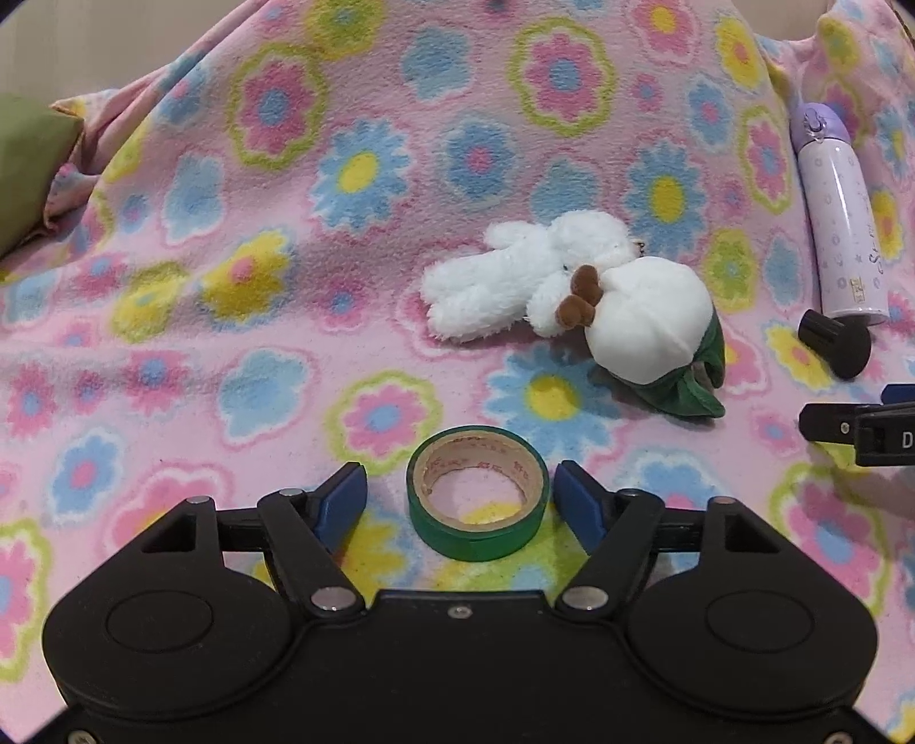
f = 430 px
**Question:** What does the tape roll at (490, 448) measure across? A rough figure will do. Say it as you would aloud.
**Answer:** four centimetres

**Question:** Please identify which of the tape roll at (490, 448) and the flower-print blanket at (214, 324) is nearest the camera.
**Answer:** the tape roll

